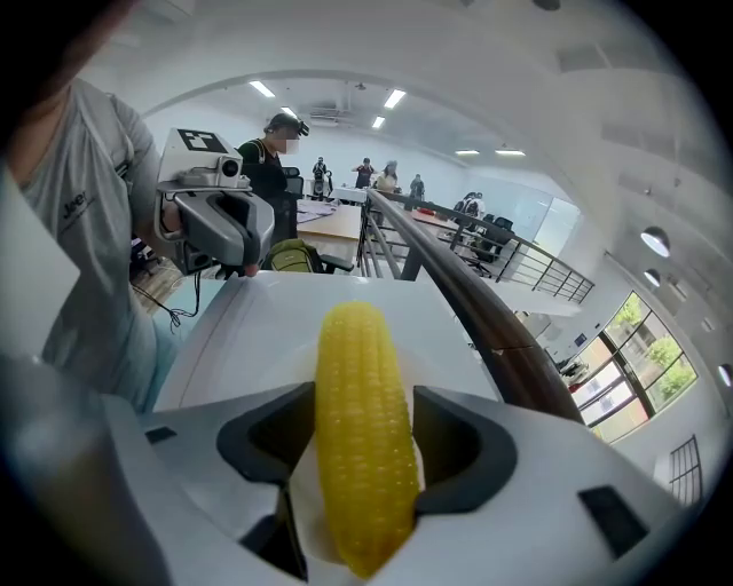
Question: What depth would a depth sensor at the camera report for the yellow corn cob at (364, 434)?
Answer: 8.2 centimeters

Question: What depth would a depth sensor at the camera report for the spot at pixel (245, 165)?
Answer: 60.7 centimeters

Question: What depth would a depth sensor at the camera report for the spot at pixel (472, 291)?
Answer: 31.9 centimeters

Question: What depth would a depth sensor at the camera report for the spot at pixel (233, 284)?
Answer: 19.9 centimeters

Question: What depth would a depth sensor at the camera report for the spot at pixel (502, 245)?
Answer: 247.1 centimeters

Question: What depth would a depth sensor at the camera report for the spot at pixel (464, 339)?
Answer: 20.3 centimeters

